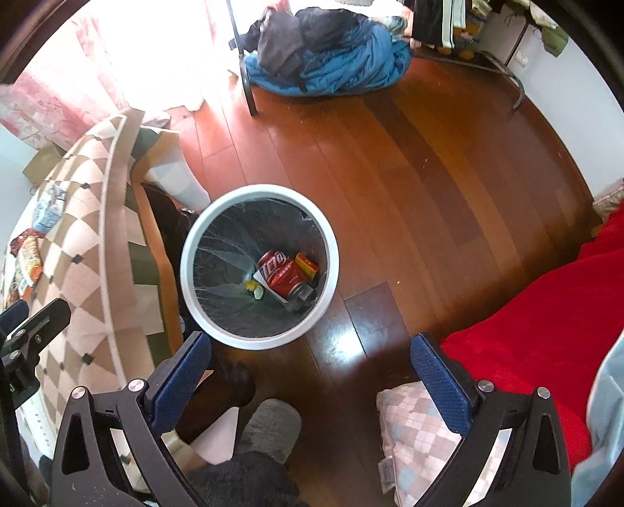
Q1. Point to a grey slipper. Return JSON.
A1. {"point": [269, 433]}

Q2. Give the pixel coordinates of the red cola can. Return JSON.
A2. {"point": [283, 273]}

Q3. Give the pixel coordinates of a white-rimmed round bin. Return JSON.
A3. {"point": [332, 257]}

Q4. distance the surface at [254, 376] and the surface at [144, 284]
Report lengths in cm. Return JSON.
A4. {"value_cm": 39.3}

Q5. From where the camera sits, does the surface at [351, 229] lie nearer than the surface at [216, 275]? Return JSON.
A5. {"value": false}

